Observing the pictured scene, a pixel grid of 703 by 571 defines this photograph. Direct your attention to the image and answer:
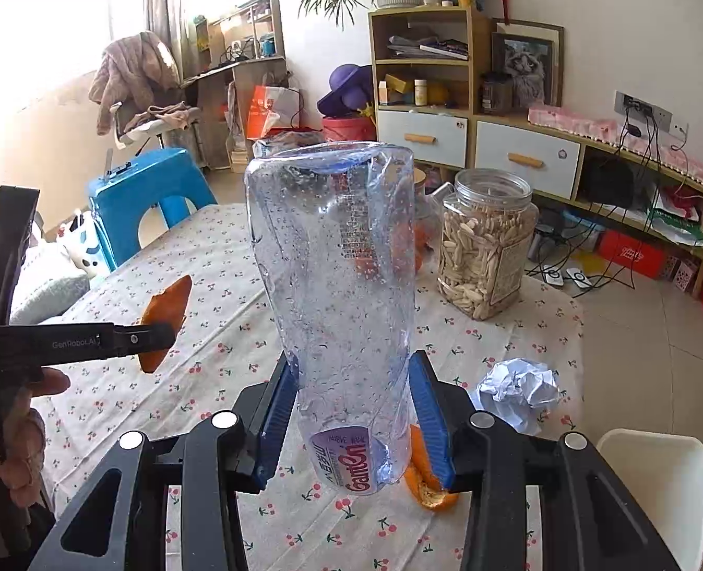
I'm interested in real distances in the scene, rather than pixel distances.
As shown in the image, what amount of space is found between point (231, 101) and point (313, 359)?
76.14 inches

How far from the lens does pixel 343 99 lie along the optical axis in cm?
123.1

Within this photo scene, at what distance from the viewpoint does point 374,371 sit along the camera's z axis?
0.349 ft

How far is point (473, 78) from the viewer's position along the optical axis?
2.767 feet

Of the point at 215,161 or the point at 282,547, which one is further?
the point at 215,161

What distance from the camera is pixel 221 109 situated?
6.469 feet

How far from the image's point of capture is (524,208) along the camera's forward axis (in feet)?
0.927

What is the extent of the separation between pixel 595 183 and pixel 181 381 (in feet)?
3.894

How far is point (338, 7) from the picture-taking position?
0.942m

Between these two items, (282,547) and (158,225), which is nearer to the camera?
(282,547)

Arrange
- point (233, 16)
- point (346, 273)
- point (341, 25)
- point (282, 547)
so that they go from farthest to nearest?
point (233, 16) → point (341, 25) → point (282, 547) → point (346, 273)

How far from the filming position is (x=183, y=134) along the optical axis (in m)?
1.916

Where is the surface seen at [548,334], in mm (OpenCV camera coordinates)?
(227, 58, 320)

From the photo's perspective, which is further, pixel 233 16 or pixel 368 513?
pixel 233 16

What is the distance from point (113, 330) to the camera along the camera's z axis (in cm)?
14.1

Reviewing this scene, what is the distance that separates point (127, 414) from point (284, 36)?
197.0cm

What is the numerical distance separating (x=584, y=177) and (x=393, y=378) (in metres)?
1.101

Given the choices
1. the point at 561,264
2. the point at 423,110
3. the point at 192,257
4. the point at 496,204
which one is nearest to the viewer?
the point at 496,204

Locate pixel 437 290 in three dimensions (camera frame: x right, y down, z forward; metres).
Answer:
(0.108, 0.006, 0.397)

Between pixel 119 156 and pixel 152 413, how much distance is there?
2107mm

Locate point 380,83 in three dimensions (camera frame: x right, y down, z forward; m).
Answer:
(0.107, -0.766, 1.050)

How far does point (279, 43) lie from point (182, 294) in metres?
1.926

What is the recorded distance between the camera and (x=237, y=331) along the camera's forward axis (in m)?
0.364
